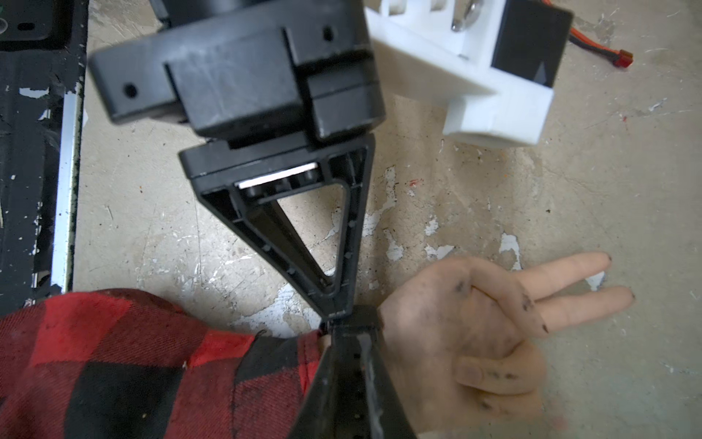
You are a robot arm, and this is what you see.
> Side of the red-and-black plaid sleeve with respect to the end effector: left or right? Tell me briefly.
Left for the red-and-black plaid sleeve.
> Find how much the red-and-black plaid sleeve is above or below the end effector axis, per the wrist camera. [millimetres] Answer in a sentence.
Go 8 millimetres down.
